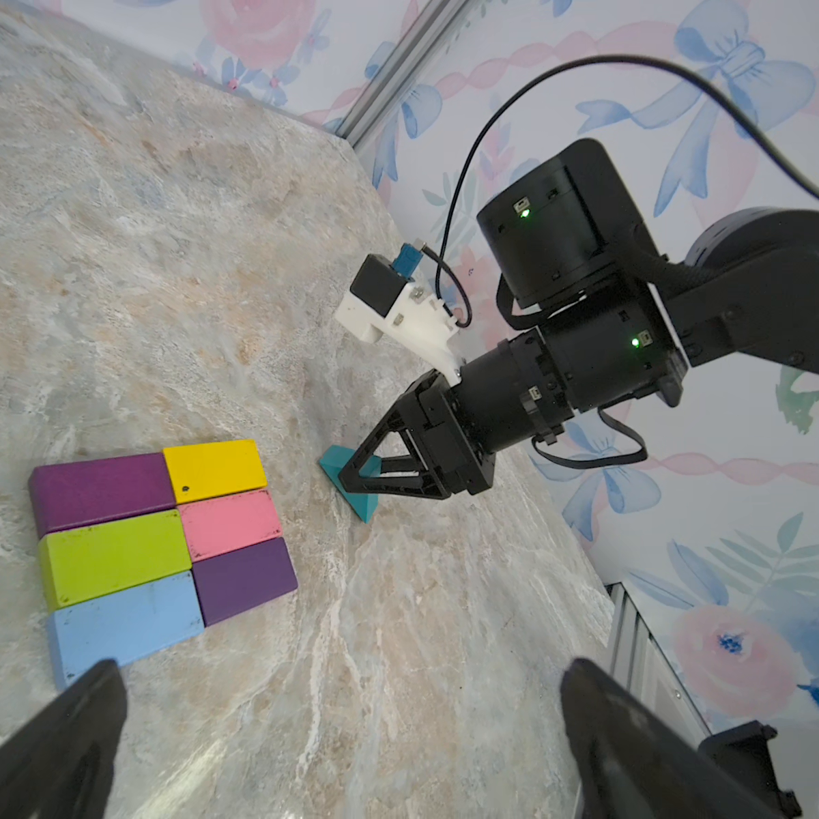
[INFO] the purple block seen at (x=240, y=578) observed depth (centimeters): 24.6
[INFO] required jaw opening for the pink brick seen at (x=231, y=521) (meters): 0.028
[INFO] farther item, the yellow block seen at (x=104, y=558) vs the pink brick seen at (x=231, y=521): pink brick
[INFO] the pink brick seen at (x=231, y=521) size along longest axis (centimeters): 5.5
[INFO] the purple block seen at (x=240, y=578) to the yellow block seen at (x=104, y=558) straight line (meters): 0.069
